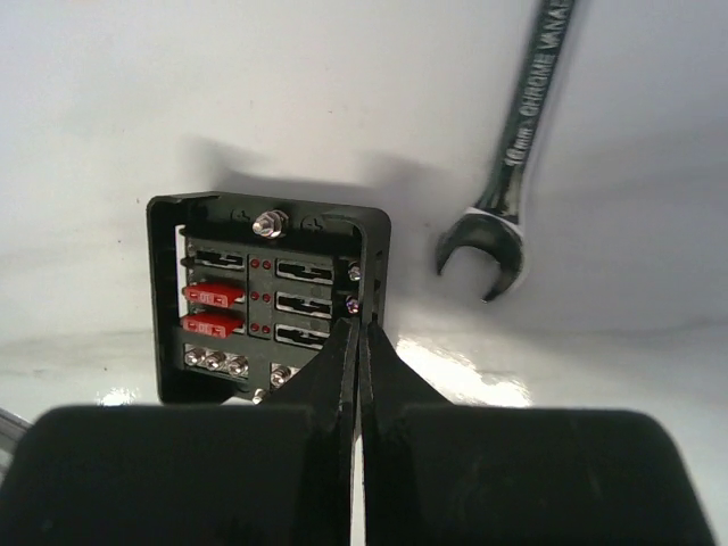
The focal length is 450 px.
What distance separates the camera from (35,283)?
234mm

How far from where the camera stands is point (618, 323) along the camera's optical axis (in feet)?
0.513

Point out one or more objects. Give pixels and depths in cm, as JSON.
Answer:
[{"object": "wrench", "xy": [519, 148], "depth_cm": 14.9}]

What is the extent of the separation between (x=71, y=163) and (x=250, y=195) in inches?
3.79

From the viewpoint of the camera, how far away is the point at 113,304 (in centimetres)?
22.2

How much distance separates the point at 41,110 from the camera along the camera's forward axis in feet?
0.674

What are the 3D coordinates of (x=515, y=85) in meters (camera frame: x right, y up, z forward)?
(0.049, 0.063, 0.147)

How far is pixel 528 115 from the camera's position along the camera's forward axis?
146 mm

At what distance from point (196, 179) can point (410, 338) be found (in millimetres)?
113

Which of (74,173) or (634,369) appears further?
(74,173)

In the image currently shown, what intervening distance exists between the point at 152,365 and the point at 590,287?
203 millimetres

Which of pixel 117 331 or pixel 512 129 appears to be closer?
pixel 512 129

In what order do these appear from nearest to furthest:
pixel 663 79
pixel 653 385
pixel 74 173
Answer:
1. pixel 663 79
2. pixel 653 385
3. pixel 74 173

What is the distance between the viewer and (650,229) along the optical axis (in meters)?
0.146

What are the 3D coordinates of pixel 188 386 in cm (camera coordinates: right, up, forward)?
(-7.3, -4.5, 18.2)

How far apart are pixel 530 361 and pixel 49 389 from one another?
25.9 cm

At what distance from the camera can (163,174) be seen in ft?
0.639

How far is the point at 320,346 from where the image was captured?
6.21 inches
